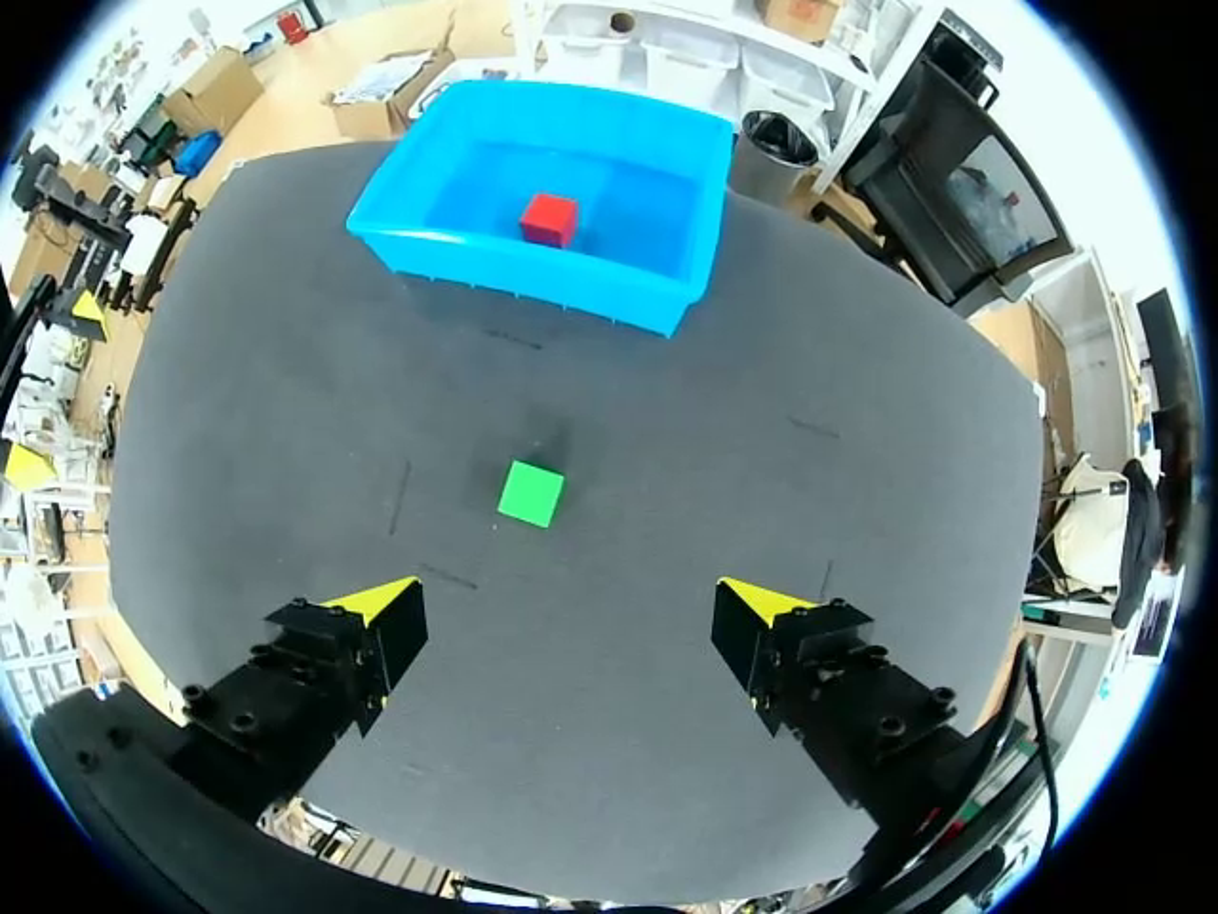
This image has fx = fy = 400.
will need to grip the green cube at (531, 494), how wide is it 3.0 centimeters
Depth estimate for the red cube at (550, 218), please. 23.4 centimeters
